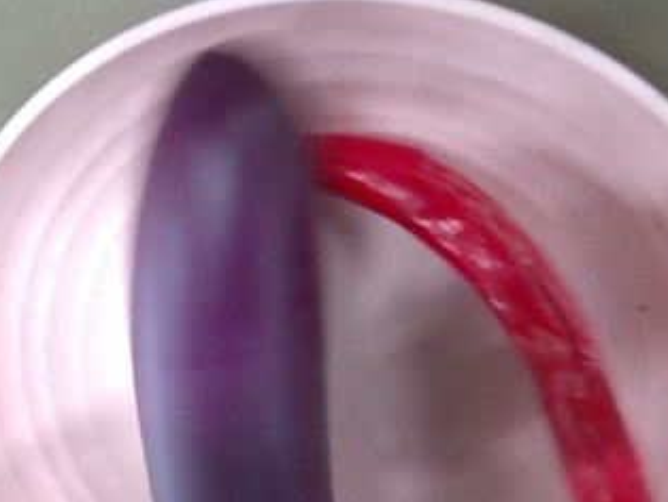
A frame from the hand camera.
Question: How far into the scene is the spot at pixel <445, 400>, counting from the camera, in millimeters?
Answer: 200

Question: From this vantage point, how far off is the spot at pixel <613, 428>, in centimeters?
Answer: 16.6

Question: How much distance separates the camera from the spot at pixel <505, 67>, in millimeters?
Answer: 163

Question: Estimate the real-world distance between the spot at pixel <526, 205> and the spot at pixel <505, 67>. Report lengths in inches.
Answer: 1.3

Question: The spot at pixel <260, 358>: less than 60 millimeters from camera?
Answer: no

